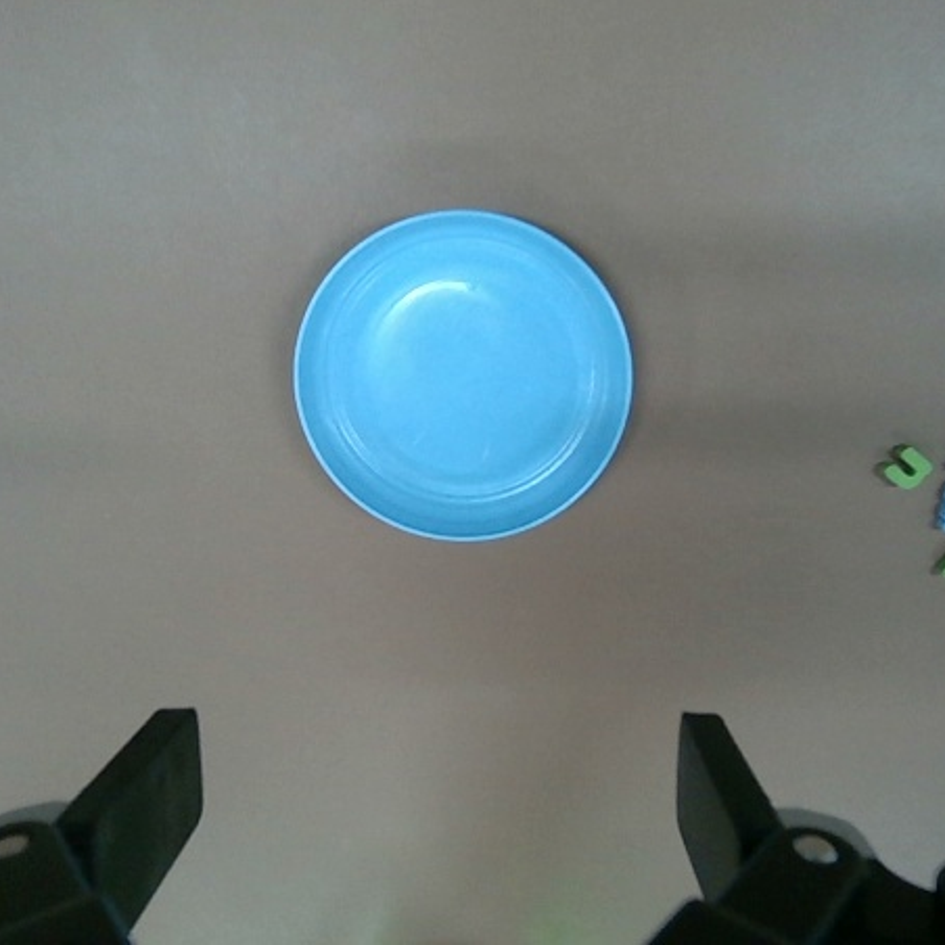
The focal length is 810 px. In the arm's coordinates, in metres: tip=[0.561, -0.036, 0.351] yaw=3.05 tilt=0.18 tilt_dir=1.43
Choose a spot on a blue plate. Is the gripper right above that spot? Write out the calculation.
Blue plate: at (465, 375)
Spot straight below the gripper: (476, 403)
Error right in the image ≈ -0.007 m
Error up in the image ≈ 0.018 m
Image right, in the arm's axes = (cos(yaw), sin(yaw)) = (cos(3.05), sin(3.05)) = (-0.996, 0.091)
Image up, in the arm's axes = (-sin(yaw), cos(yaw)) = (-0.091, -0.996)
Move = error right × image right + error up × image up = -0.007 × (-0.996, 0.091) + 0.018 × (-0.091, -0.996) = (0.005, -0.019) m
Goal = tip + move = (0.561, -0.036) + (0.005, -0.019) = (0.566, -0.055) m
Distance to move = √(0.005² + (-0.019)²) = 0.01965 m
Lined up (within 0.02 m)? 0.01965 < 0.02, so yes
